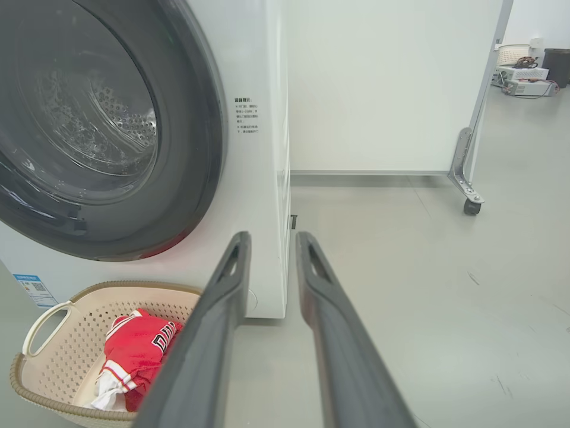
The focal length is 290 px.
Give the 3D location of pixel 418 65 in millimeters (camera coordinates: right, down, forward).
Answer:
(368, -412, 834)

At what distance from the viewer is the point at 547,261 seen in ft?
2.476

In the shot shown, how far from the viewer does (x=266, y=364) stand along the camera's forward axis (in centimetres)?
53.1

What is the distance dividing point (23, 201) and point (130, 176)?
6.48 inches

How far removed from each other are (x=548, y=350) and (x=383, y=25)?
81.5cm

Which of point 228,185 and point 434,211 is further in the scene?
point 434,211

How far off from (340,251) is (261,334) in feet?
1.056

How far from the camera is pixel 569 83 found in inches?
91.99

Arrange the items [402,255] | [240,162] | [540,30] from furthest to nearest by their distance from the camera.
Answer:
[540,30] → [402,255] → [240,162]

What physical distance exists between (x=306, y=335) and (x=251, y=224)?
0.276 m

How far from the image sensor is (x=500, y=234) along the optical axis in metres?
0.852

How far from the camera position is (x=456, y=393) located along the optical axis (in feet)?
1.618

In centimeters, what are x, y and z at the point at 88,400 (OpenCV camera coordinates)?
(-33.1, 31.6, 45.6)

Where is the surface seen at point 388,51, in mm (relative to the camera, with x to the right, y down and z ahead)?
(282, -447, 818)

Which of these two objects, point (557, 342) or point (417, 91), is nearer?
point (557, 342)

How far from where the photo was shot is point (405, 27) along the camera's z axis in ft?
2.561

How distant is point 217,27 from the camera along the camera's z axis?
0.987 ft

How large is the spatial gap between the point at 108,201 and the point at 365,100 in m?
0.769

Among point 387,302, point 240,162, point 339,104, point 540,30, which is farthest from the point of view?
point 540,30

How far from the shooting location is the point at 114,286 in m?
0.511

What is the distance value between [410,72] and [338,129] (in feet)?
0.818

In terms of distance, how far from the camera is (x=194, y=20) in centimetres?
29.3

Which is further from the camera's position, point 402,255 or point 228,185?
point 402,255
